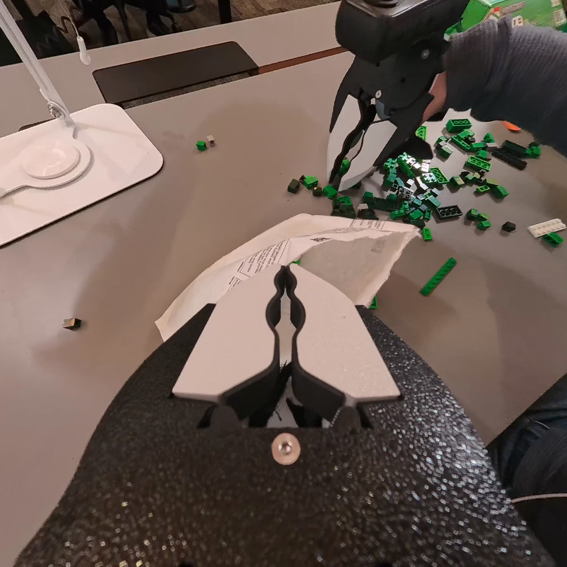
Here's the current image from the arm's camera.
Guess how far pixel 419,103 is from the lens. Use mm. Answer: 218 mm
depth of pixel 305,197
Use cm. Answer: 31.1 cm
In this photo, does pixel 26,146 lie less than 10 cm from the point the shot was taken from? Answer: no
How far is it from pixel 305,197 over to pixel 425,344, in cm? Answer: 22.1 cm
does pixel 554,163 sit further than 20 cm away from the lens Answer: yes
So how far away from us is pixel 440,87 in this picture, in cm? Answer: 23.6 cm
